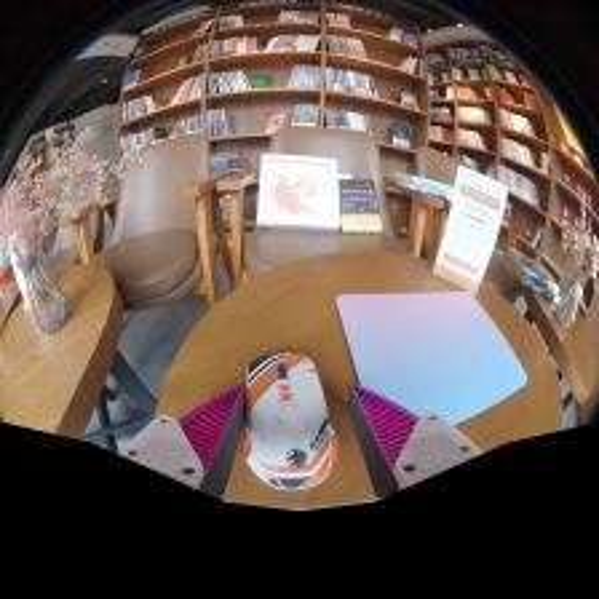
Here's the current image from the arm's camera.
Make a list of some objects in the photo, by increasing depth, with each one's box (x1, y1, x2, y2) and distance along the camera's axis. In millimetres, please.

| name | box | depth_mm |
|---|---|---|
| pink blue mouse pad | [337, 291, 527, 425] | 240 |
| white sign card | [433, 166, 508, 291] | 291 |
| beige leather chair | [72, 134, 225, 310] | 645 |
| white framed picture | [257, 152, 340, 230] | 764 |
| dark blue book | [340, 179, 382, 233] | 780 |
| beige leather chair | [219, 126, 406, 283] | 787 |
| beige leather chair | [409, 147, 529, 302] | 830 |
| dark blue book | [390, 123, 412, 147] | 1399 |

